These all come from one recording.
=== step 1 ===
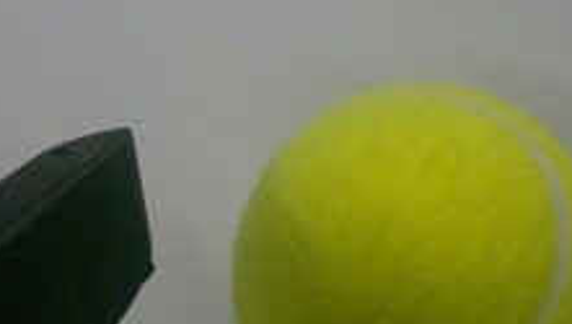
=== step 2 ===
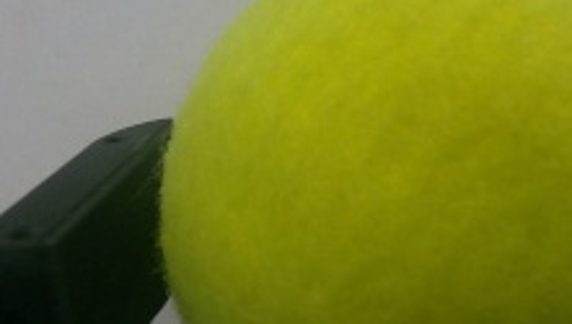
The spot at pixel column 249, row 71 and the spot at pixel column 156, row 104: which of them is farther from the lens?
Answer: the spot at pixel column 156, row 104
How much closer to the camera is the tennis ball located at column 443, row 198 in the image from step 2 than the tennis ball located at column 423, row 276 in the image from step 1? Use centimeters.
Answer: 3.1 centimetres
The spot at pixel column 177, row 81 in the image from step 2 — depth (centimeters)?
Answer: 13.1 centimetres
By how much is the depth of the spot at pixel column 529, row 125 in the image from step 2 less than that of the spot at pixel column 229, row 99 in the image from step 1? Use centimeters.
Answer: 13.4 centimetres
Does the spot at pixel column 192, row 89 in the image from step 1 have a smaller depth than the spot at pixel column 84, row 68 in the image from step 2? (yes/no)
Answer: no
